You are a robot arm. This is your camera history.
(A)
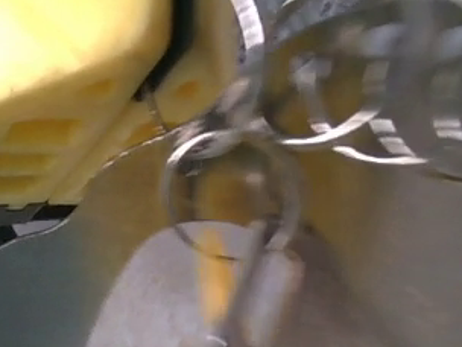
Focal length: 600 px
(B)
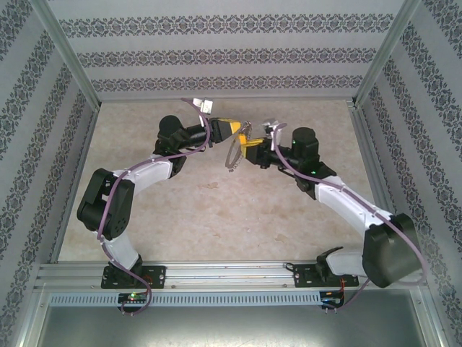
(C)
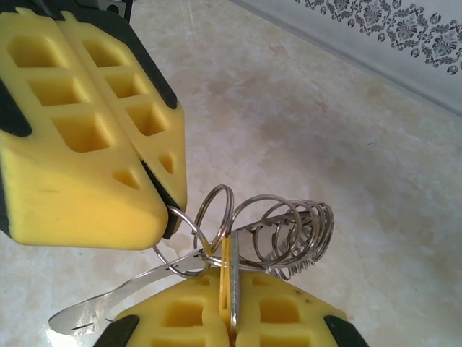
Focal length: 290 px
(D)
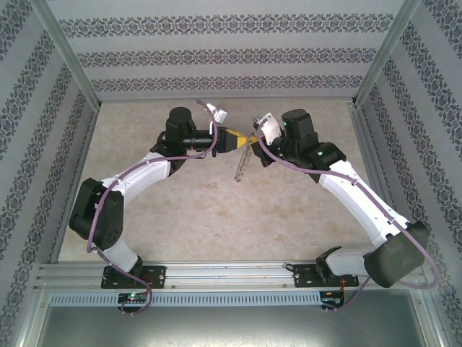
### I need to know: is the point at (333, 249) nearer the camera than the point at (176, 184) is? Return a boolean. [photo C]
false

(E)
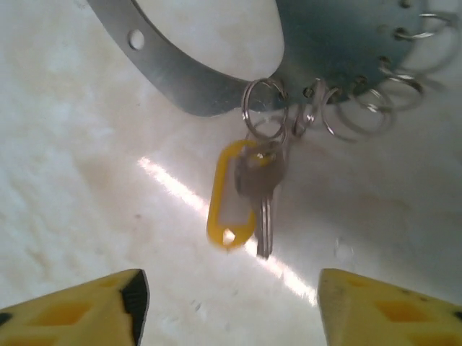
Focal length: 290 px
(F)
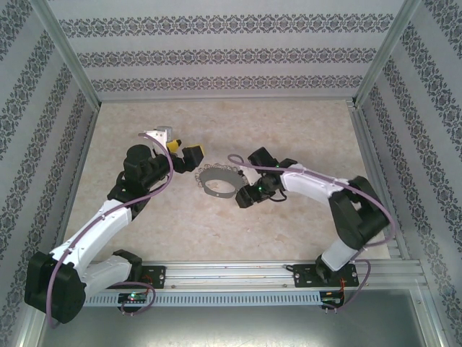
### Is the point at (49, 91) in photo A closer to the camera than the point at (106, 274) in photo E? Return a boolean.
true

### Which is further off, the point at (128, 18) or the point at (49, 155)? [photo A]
the point at (49, 155)

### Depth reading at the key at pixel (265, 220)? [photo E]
0.124 m

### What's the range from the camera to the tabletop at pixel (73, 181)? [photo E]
0.161 m

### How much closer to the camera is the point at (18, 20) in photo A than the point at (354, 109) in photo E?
0.031 m

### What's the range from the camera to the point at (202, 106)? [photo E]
0.127 m

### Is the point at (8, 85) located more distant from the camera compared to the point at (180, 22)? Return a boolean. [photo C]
false

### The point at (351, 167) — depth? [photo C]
0.405 m

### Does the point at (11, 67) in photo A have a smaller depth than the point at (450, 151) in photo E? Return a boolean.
true

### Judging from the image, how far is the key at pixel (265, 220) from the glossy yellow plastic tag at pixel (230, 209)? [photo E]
0.017 m

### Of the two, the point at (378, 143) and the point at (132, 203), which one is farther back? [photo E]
the point at (132, 203)

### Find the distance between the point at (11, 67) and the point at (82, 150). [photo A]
0.023 m

